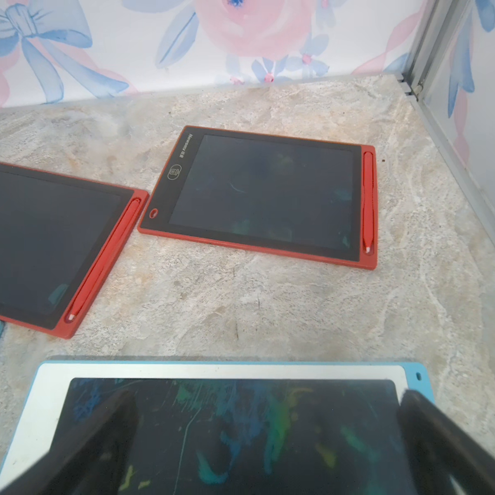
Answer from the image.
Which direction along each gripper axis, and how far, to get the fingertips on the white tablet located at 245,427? 0.021 m left, 0.103 m down, 0.058 m forward
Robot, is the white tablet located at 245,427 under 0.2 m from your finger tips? yes
